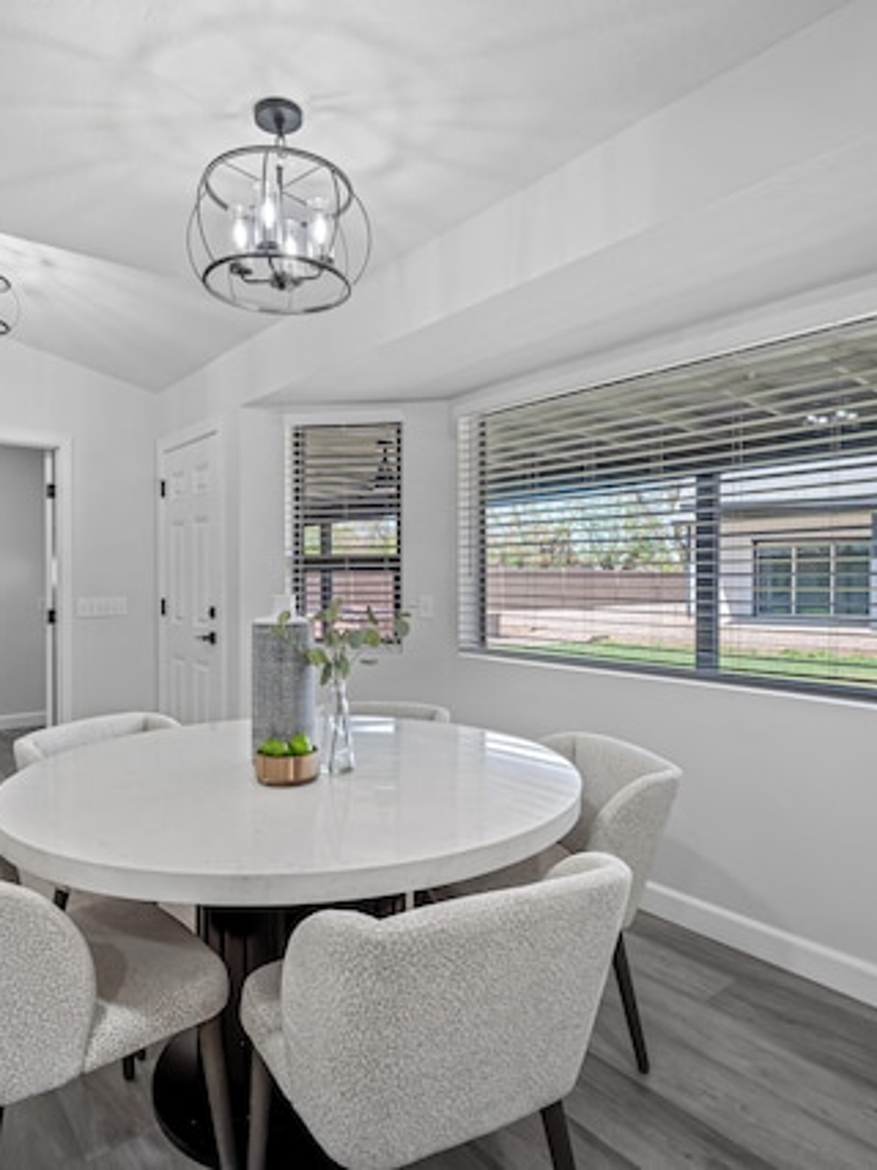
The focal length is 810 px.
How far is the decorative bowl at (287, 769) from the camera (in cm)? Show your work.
Edge pixels: (253, 770), (321, 768)
Real size ≈ 15.0 cm
Apparent size = √((321 − 253)² + (770 − 768)²) = 68 px
Distance from the camera = focal length × real size / apparent size = 810 × 15.0 / 68 = 178.7 cm
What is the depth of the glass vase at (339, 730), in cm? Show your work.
Edge pixels: (340, 674), (339, 774)
Real size ≈ 24.0 cm
Apparent size = √((340 − 339)² + (774 − 674)²) = 100 px
Distance from the camera = focal length × real size / apparent size = 810 × 24.0 / 100 = 194.4 cm
